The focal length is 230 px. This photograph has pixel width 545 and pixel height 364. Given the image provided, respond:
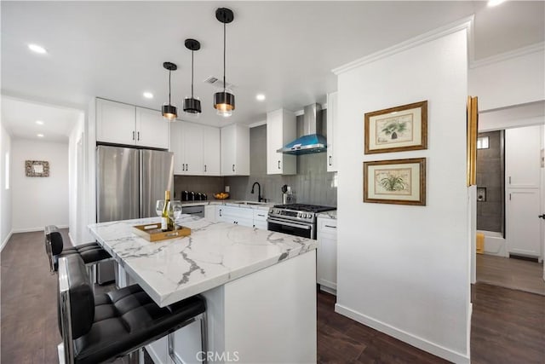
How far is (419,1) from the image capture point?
4.94 ft

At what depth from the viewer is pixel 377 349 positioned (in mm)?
1829

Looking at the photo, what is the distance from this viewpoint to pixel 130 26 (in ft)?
5.71

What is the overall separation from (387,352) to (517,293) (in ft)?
6.90

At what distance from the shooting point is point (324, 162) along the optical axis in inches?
140

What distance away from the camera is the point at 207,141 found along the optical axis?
460 centimetres

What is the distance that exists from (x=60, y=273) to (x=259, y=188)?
3.64 metres

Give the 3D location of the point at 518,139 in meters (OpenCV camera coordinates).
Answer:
(4.15, -0.72, 3.96)

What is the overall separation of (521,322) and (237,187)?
170 inches

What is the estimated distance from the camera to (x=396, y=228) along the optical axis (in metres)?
1.97

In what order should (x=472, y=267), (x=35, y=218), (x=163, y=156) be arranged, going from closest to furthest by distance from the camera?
1. (x=472, y=267)
2. (x=163, y=156)
3. (x=35, y=218)

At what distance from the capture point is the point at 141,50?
2.05 meters

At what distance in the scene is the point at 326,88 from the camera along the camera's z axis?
2859 mm

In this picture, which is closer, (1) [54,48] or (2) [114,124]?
(1) [54,48]

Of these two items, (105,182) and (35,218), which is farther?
(35,218)

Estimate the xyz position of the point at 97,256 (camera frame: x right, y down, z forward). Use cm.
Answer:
(-137, 58, 183)

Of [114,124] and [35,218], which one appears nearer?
[114,124]

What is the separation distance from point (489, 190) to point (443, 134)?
3973 millimetres

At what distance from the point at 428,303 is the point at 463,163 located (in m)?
1.09

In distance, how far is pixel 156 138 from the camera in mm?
3686

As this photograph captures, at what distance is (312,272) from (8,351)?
7.86 feet

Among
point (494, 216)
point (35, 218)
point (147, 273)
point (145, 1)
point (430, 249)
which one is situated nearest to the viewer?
point (147, 273)

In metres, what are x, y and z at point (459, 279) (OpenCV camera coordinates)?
(1.34, 0.70, 1.68)
